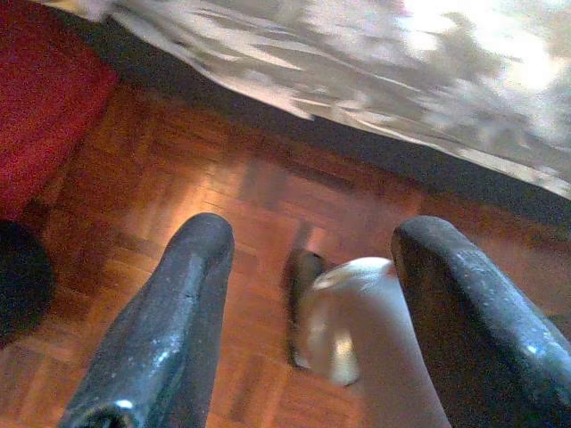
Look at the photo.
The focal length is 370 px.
In this image, the depth of the wooden floor at 179,170 is roughly 26in.
The segment joining the wooden floor at 179,170 and the point at 185,358 has a length of 25in.
The z-distance from the camera to the point at 280,292 is 26in.
